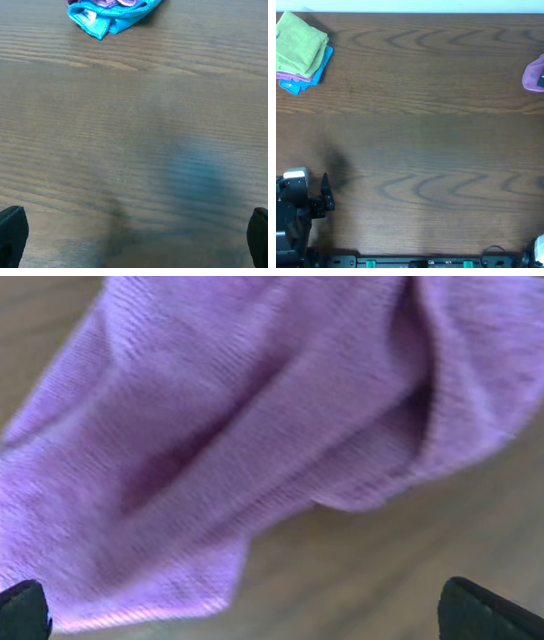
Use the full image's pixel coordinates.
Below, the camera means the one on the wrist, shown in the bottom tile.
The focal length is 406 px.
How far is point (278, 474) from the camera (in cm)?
11.9
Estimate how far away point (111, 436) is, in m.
0.121
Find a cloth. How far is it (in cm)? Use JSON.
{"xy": [266, 415], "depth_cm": 11.5}
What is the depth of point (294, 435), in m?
0.116
